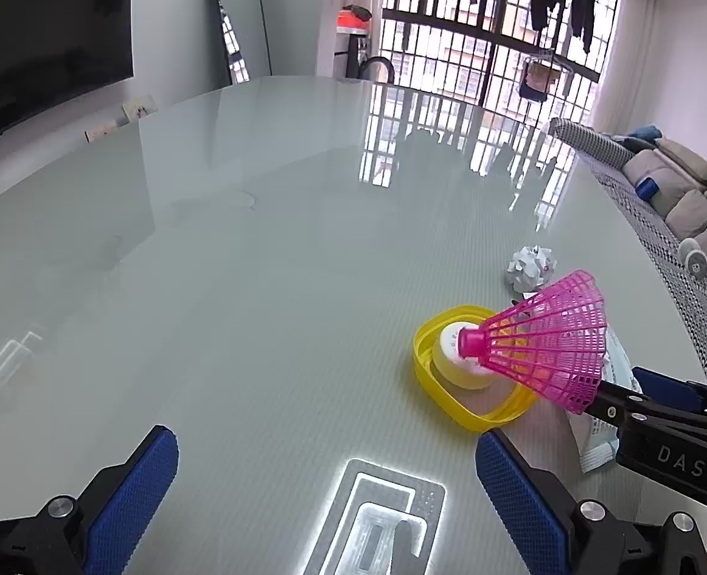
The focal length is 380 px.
1. Give the depth of point <381, 536> relative to the camera.
Roughly 130 millimetres.
2. Give the depth of point <44, 365> relative to the camera.
Roughly 163 millimetres.
3. Give the depth of point <221, 514> relative to the camera.
Roughly 127 millimetres.
